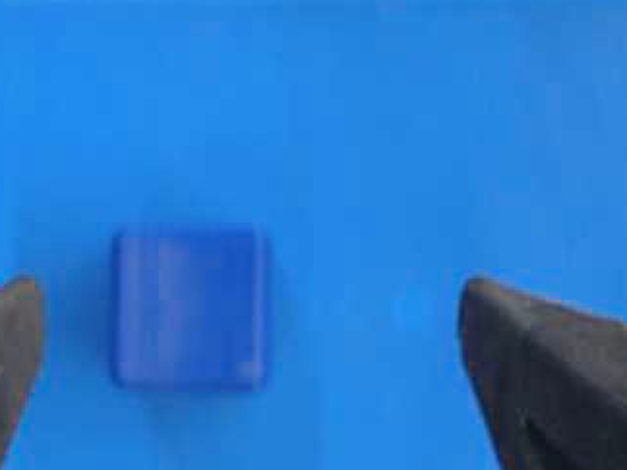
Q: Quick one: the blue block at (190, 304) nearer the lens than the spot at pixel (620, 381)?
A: no
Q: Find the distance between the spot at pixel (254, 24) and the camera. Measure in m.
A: around 0.344 m
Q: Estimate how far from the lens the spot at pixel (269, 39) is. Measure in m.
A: around 0.344 m
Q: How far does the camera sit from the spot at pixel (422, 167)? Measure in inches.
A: around 13.6 in
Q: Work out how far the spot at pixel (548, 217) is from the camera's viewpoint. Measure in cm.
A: around 34.6 cm
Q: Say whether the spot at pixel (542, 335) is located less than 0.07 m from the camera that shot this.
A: no
